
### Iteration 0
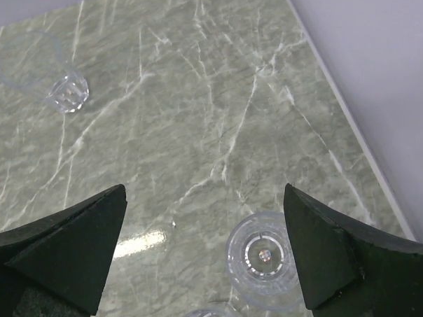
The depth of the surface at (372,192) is 335 mm.
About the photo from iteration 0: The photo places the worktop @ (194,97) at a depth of 401 mm.
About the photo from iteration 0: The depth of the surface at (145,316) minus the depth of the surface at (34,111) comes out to -104 mm.

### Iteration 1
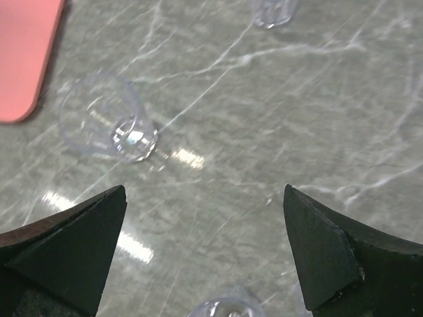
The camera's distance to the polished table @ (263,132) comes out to 337 mm.

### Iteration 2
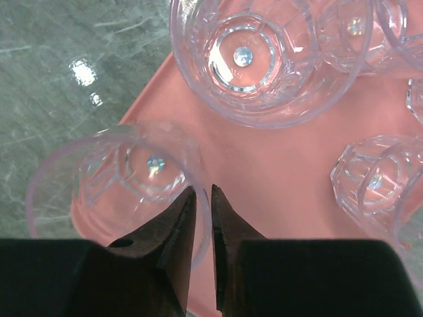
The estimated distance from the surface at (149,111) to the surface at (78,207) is 91 mm.
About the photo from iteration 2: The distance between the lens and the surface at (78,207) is 209 mm.
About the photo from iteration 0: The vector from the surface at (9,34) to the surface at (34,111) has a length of 172 mm.
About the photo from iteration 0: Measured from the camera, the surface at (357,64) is 357 mm away.
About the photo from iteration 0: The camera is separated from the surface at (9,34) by 478 mm.
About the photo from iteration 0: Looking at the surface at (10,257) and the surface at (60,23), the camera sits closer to the surface at (10,257).
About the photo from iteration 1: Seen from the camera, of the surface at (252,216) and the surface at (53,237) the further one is the surface at (252,216).
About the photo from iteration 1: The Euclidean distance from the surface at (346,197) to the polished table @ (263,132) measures 120 mm.
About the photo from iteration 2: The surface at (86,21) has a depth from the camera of 194 mm.
